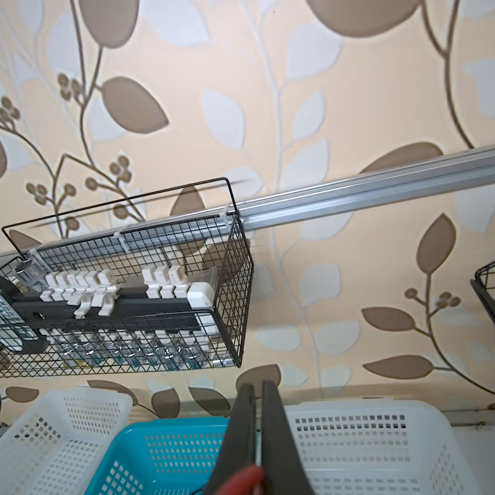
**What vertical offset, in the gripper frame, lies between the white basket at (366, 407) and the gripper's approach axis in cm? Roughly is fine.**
31 down

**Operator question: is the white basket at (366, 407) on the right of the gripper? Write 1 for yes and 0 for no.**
1

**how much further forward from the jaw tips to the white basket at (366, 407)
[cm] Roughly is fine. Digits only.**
21

